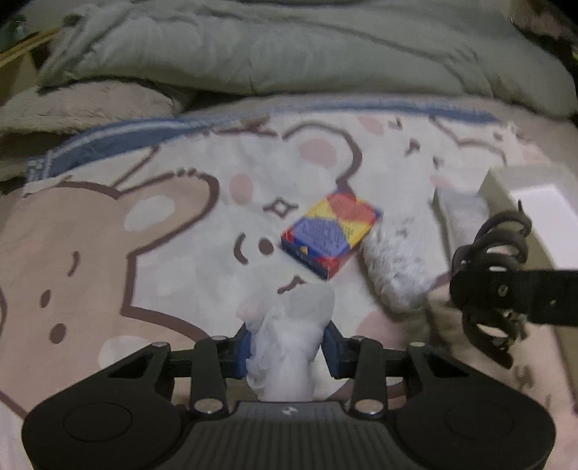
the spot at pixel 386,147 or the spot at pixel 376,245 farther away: The spot at pixel 386,147
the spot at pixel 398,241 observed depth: 218mm
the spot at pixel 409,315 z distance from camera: 208mm
